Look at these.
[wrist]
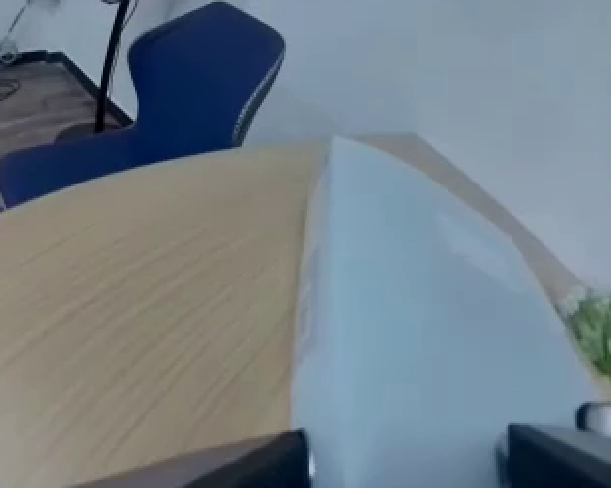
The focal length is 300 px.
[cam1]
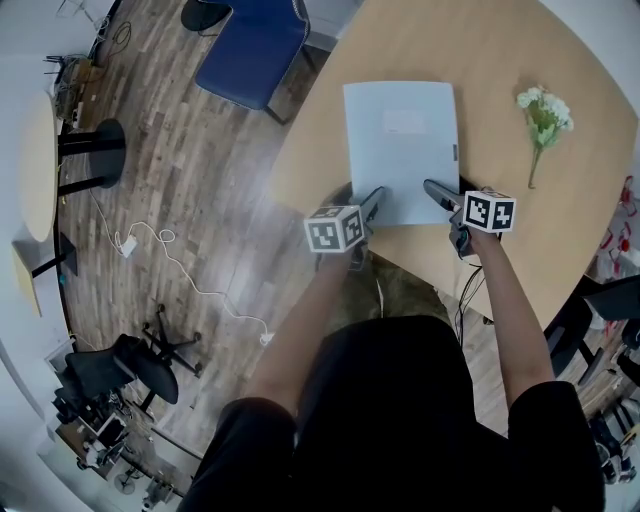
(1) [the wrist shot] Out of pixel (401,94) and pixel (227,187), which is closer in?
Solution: pixel (227,187)
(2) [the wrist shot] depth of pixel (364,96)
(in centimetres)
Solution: 85.0 cm
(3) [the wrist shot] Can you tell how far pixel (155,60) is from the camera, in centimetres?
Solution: 66.8 cm
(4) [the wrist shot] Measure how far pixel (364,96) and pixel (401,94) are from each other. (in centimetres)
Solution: 11.5 cm
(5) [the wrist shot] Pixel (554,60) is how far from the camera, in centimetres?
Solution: 53.6 cm
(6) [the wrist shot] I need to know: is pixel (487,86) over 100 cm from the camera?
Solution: no
